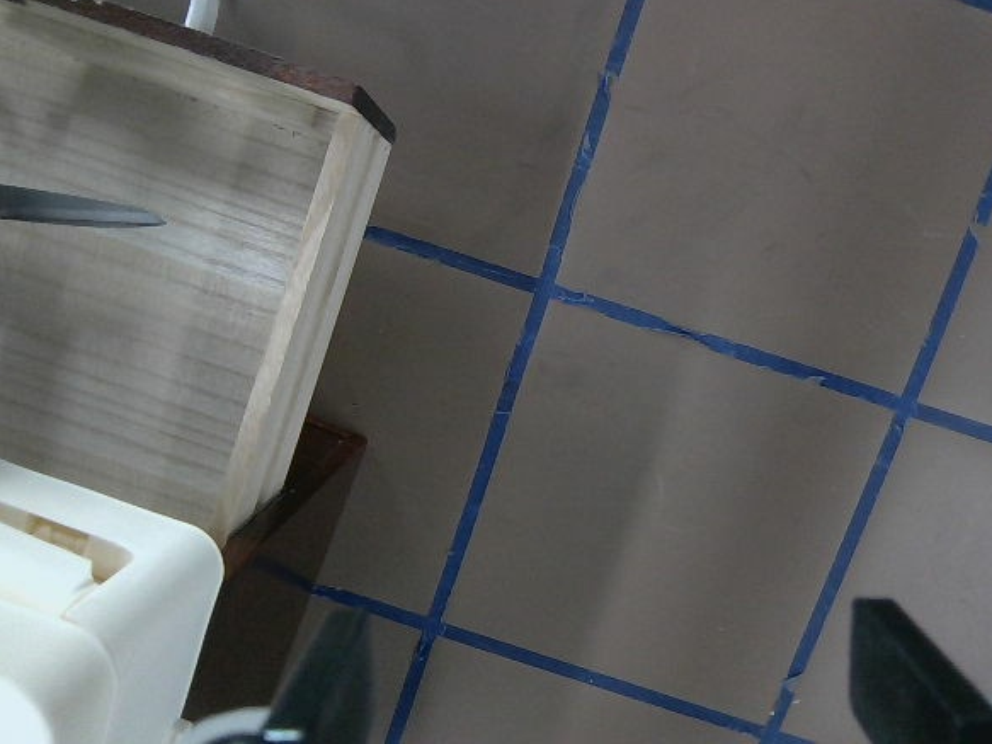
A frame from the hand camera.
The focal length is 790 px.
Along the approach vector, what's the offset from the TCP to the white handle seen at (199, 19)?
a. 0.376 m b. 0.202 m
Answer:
b
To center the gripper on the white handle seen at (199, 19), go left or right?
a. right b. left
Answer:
b
